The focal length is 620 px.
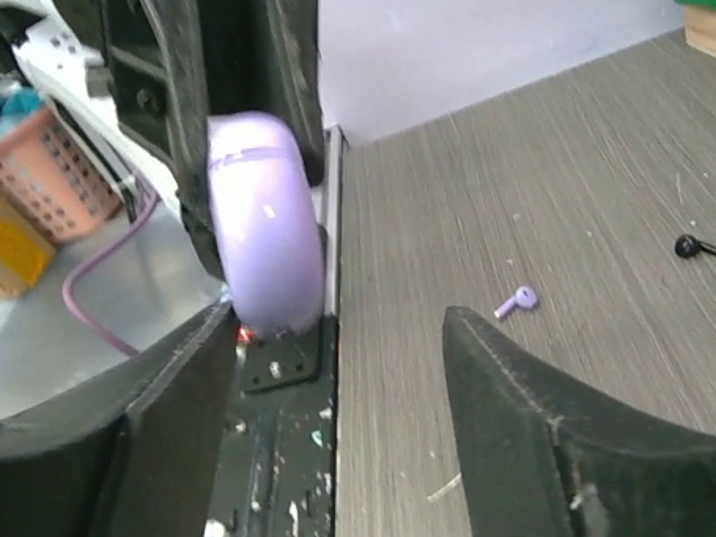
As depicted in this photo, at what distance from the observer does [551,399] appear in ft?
0.289

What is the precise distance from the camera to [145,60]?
0.604 ft

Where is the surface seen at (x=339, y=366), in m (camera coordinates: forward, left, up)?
(0.499, 0.015, -0.078)

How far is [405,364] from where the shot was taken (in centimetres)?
47.1

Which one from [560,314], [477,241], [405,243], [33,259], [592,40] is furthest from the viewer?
[33,259]

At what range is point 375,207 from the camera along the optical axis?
2.088ft

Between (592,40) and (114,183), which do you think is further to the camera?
(114,183)

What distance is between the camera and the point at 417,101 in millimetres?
771

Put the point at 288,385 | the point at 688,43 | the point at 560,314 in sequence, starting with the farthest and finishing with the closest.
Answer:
the point at 688,43 → the point at 288,385 → the point at 560,314

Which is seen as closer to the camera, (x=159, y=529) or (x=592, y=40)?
(x=159, y=529)

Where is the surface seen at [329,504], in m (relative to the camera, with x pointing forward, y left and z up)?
(0.410, 0.019, -0.155)

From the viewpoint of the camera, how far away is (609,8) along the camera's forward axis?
687 millimetres

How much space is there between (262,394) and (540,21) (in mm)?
519

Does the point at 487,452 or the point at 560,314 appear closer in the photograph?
the point at 487,452

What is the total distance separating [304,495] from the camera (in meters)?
0.422

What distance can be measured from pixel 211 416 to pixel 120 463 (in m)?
0.049

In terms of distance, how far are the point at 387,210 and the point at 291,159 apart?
497mm

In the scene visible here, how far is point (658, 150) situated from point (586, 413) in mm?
514

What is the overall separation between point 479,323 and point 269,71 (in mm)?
87

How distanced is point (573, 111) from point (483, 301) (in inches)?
10.06

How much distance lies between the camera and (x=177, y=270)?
0.706 metres

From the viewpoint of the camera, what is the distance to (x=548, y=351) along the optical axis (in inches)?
16.84

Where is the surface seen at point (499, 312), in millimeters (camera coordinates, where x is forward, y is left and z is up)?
(464, -105, -33)
